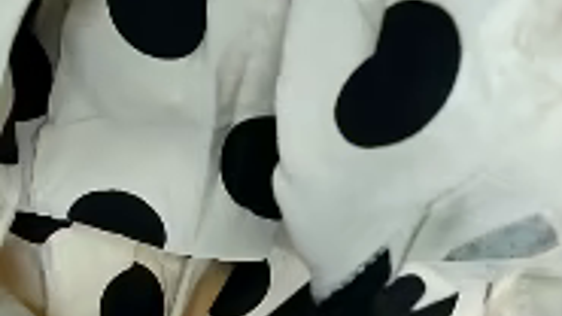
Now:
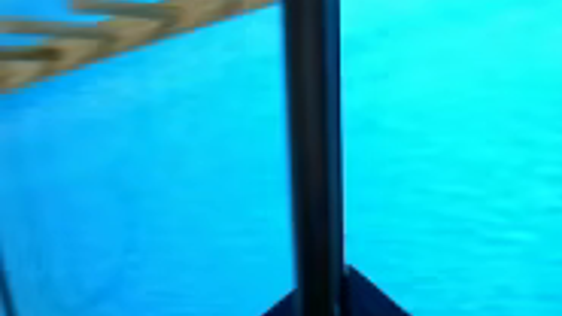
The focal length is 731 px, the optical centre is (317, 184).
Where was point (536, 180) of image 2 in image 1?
out of view
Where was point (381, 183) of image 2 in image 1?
out of view
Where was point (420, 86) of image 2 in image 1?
out of view
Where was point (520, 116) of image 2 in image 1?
out of view
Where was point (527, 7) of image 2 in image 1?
out of view
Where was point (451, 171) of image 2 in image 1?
out of view
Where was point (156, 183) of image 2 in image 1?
out of view
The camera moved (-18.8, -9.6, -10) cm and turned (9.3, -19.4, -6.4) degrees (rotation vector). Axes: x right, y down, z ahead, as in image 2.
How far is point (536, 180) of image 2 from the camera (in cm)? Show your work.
Match in image 1: out of view, so can't triangulate
Depth ~ 35.9 cm
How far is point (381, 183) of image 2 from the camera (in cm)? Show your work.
Match in image 1: out of view, so can't triangulate
Depth ~ 38.4 cm
